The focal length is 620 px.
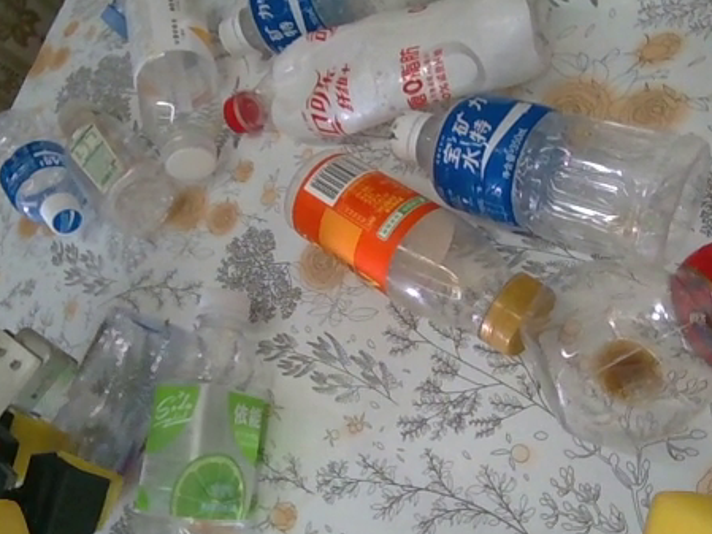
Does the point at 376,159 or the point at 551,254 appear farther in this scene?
the point at 376,159

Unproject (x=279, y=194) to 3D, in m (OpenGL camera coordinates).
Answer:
(-0.056, 0.053, -0.451)

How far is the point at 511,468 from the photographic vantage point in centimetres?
31.1

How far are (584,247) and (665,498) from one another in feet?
0.81

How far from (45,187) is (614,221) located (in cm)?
44.7

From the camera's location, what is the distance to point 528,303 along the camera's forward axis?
295 millimetres

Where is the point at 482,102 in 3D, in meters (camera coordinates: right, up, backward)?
(0.065, 0.084, -0.324)

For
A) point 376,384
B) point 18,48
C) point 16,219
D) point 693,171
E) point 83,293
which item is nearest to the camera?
point 693,171

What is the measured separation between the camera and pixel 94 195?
46.7cm

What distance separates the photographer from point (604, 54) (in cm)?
36.7

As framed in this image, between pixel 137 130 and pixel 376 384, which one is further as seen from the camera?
pixel 137 130

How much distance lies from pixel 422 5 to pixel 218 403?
298 mm

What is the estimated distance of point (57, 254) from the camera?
0.56 m

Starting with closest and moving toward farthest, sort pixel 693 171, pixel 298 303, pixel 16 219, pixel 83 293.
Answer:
pixel 693 171, pixel 298 303, pixel 83 293, pixel 16 219

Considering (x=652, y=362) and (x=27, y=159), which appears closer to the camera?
(x=652, y=362)

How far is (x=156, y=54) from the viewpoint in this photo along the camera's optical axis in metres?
0.47

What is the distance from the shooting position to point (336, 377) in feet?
1.24

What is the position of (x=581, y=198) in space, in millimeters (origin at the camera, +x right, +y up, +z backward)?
(104, 31, -291)

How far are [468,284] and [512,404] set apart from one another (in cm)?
6.7

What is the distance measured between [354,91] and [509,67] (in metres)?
0.10

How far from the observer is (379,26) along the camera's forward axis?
39.8cm

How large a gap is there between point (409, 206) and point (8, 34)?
2.195 ft

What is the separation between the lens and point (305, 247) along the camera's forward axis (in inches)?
16.67
